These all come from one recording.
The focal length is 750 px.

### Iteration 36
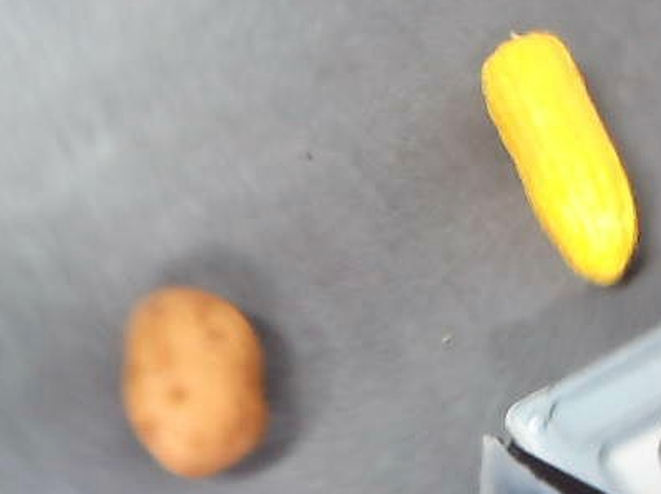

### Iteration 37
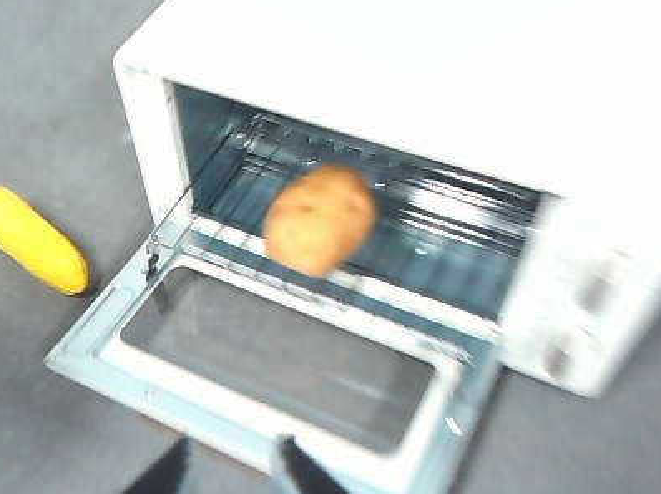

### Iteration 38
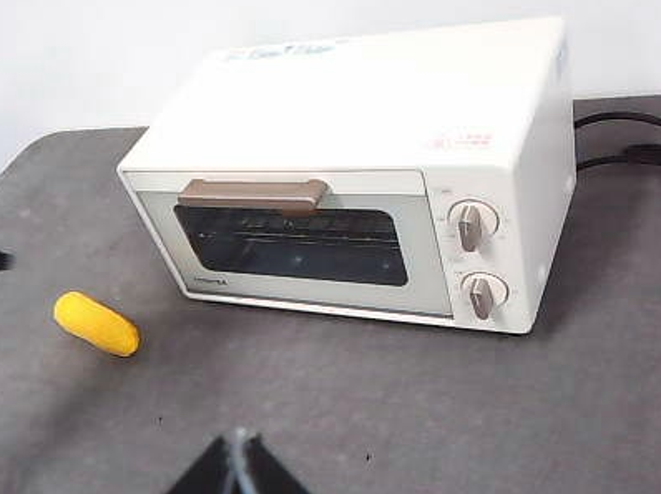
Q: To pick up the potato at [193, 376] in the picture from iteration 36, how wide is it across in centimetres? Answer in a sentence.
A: For the potato at [193, 376] in the picture from iteration 36, the width is 6.5 cm.
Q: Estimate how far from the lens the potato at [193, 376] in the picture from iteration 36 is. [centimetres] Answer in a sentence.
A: The camera is separated from the potato at [193, 376] in the picture from iteration 36 by 31.4 cm.
